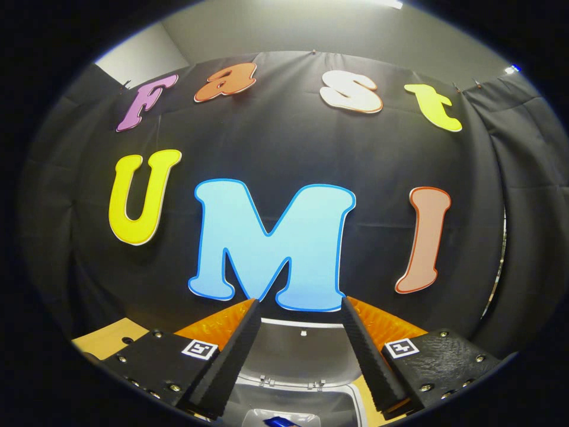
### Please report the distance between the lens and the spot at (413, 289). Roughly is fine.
~0.35 m

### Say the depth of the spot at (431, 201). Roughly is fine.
~0.34 m

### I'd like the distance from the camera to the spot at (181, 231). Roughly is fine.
~0.39 m

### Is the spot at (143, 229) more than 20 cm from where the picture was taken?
Yes

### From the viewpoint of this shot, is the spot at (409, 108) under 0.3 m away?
No

